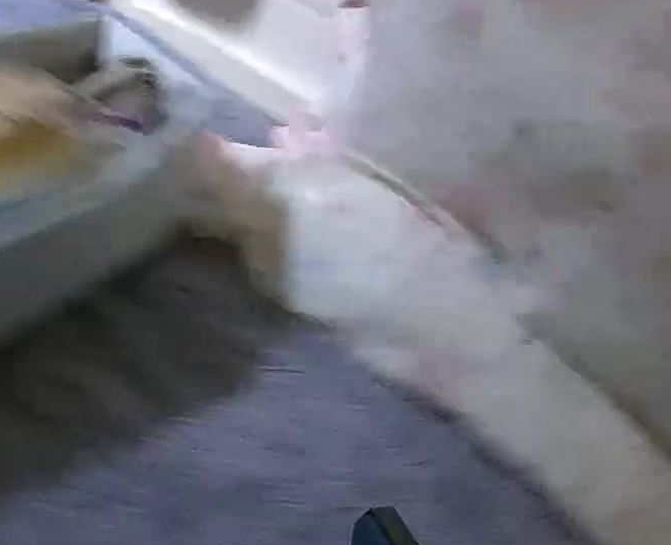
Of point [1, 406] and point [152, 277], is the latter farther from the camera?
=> Yes
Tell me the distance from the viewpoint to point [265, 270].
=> About 13.3 inches
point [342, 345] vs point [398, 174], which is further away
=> Point [342, 345]
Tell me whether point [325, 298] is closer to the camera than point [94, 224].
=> No
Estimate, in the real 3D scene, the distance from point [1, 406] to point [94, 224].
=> About 3.7 inches
